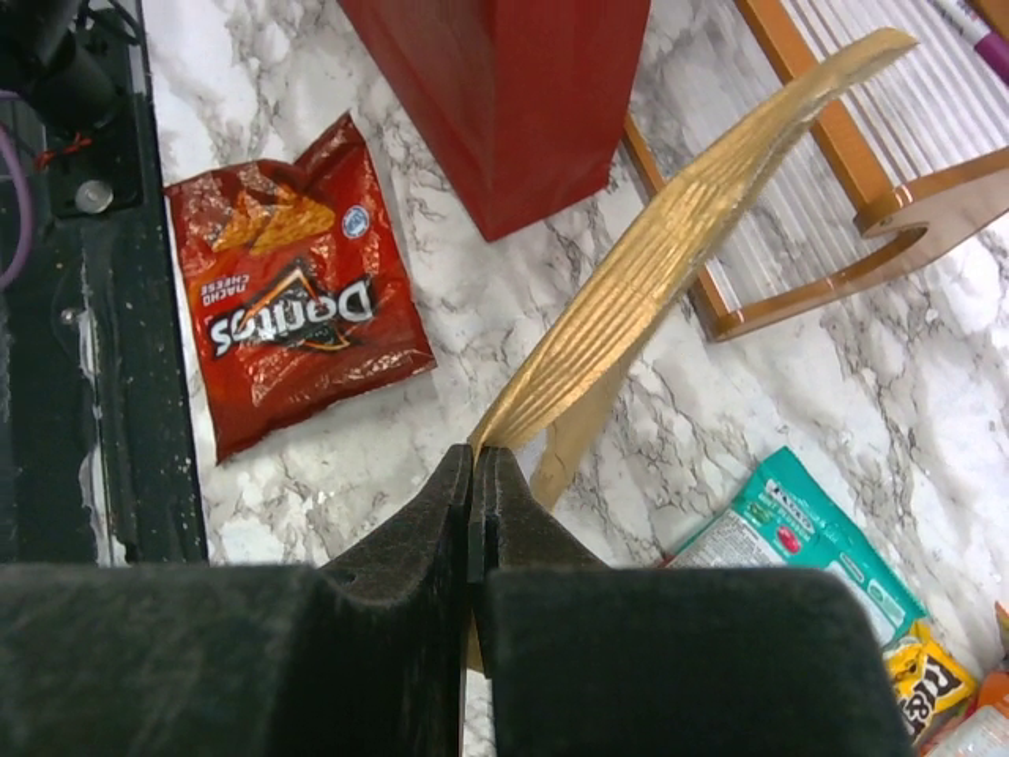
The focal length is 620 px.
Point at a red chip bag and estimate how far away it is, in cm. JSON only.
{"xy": [303, 311], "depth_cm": 44.8}
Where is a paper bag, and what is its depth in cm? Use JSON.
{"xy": [513, 87], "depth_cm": 33.8}
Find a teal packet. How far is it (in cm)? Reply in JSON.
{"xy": [779, 521], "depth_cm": 40.3}
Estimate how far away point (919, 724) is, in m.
0.376
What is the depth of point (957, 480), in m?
0.435
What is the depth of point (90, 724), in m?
0.029
